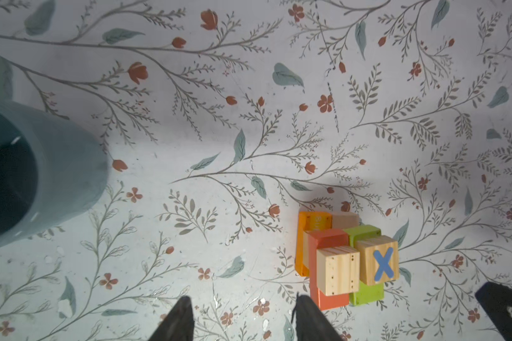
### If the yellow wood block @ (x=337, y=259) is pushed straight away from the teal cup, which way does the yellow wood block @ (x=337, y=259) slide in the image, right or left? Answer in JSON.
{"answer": "right"}

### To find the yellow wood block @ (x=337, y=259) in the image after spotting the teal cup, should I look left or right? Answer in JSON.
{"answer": "right"}

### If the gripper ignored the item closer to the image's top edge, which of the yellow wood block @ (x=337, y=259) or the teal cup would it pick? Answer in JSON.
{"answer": "the yellow wood block"}

